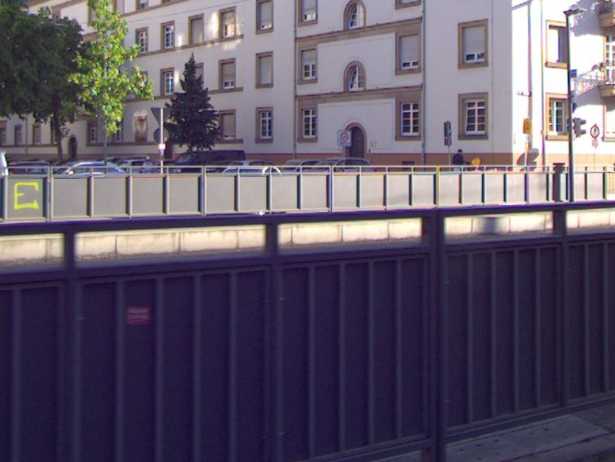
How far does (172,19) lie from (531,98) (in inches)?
1098

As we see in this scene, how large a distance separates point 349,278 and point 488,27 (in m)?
28.8

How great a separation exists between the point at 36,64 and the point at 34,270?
29.4 metres

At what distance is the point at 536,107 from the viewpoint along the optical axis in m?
36.4

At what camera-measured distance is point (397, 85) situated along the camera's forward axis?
131ft

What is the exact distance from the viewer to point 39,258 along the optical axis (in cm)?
1075

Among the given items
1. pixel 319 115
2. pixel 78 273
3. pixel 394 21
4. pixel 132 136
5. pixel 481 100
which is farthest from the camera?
pixel 132 136

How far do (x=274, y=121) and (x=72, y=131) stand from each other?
2641cm

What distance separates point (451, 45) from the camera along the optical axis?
3755 cm

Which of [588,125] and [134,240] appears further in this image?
[588,125]

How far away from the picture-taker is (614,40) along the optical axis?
1561 inches

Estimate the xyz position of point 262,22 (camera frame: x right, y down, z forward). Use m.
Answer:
(-2.66, -11.85, 47.24)

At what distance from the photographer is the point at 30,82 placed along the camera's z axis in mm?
36930

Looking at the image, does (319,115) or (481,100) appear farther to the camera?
(319,115)

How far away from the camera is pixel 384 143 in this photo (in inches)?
1612

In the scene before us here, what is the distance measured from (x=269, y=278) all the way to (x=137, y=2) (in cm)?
5325

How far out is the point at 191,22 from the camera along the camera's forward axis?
175 feet

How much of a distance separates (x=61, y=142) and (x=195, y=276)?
6231 centimetres

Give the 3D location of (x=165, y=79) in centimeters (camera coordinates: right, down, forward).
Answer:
(-1004, -1021, 5616)

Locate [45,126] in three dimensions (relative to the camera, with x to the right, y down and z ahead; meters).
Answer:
(-23.27, -8.87, 70.41)

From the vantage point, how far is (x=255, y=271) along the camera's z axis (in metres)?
9.98

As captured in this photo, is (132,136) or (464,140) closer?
(464,140)

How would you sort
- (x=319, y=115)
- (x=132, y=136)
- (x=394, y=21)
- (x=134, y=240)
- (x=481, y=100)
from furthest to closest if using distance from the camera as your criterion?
1. (x=132, y=136)
2. (x=319, y=115)
3. (x=394, y=21)
4. (x=481, y=100)
5. (x=134, y=240)
